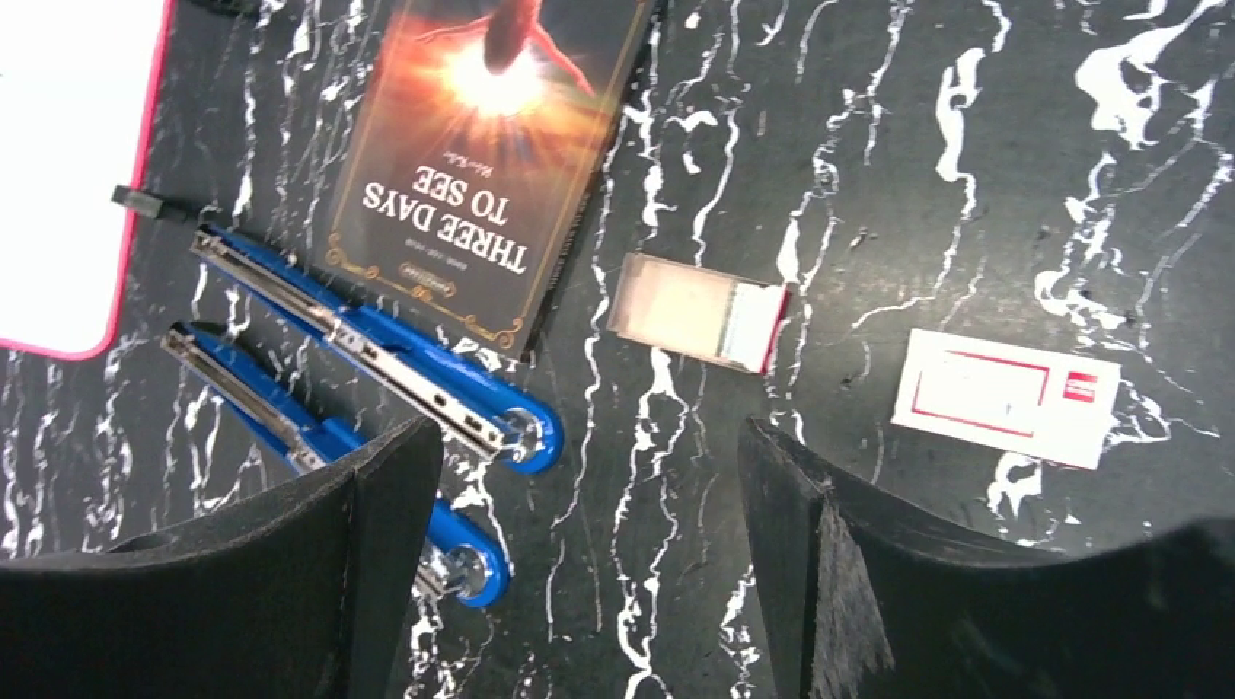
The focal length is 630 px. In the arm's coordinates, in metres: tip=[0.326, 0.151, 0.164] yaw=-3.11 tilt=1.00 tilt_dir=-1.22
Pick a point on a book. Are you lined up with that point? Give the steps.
Book: pixel (495, 91)
Spot straight below the gripper: (744, 409)
Gap right in the picture: about -0.124 m
Gap up in the picture: about 0.166 m
Picture right, in the arm's axes = (cos(yaw), sin(yaw)) = (cos(-3.11), sin(-3.11)) = (-1.000, -0.032)
Picture up, in the arm's axes = (-sin(yaw), cos(yaw)) = (0.032, -1.000)
Move = gap right * picture right + gap up * picture up = -0.124 * (-1.000, -0.032) + 0.166 * (0.032, -1.000) = (0.129, -0.162) m
Target = tip + move = (0.326, 0.151) + (0.129, -0.162) = (0.455, -0.011) m
Length of the move = sqrt(0.129^2 + (-0.162)^2) = 0.207 m
Lined up (within 0.02 m)? 0.207 >= 0.02, so no
